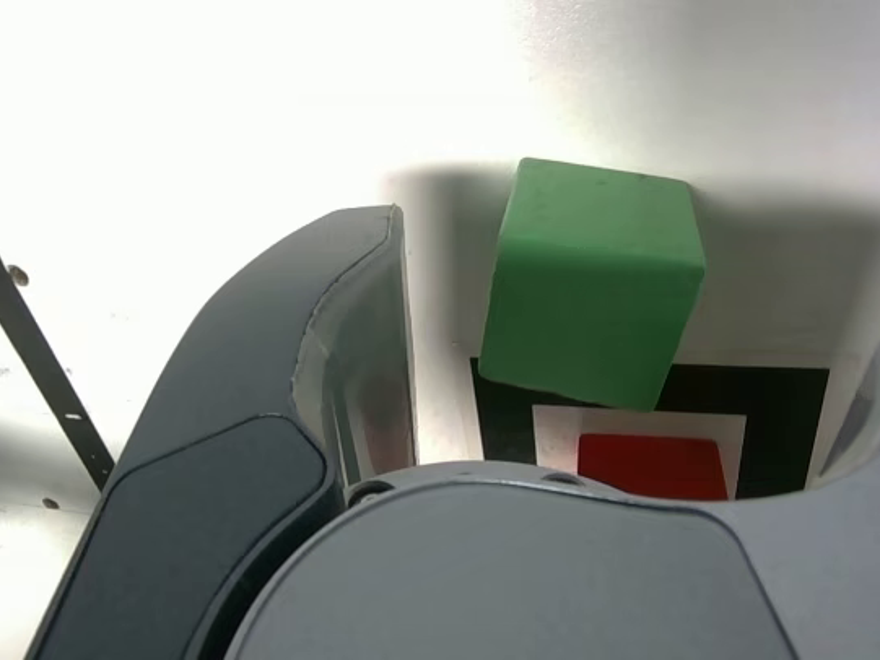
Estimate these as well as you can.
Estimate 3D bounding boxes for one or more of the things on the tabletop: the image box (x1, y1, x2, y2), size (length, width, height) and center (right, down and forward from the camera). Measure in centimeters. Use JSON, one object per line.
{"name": "green block", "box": [480, 159, 704, 410], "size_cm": [4.0, 3.9, 4.0], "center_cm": [3.4, -1.4, 15.2]}

